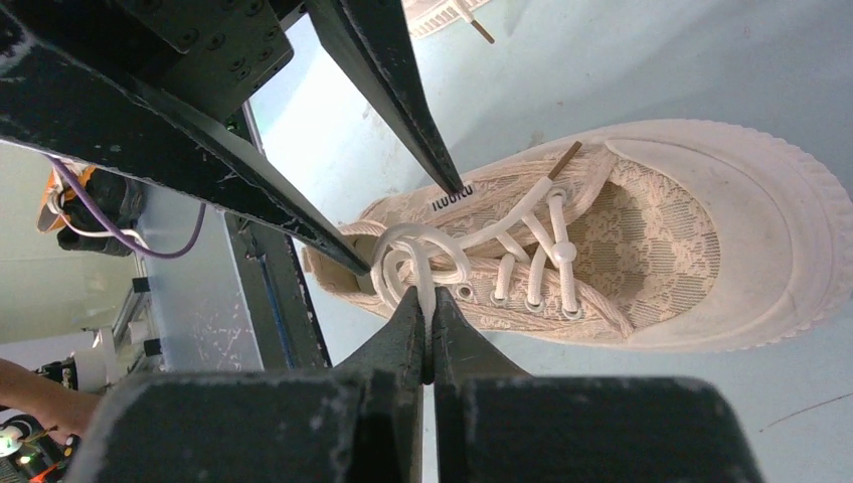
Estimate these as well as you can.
<question>Gripper's trailing side when heading for the shoe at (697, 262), camera view: left or right?</question>
<answer>Left.</answer>
<question>Which way should the thin dark scratch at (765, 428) slide to reach the nearer side edge of the photo, left or right?</question>
<answer>Right.</answer>
<question>Gripper yanks the thin dark scratch sideways, camera view: which way does it go, right or left?</question>
<answer>Left.</answer>
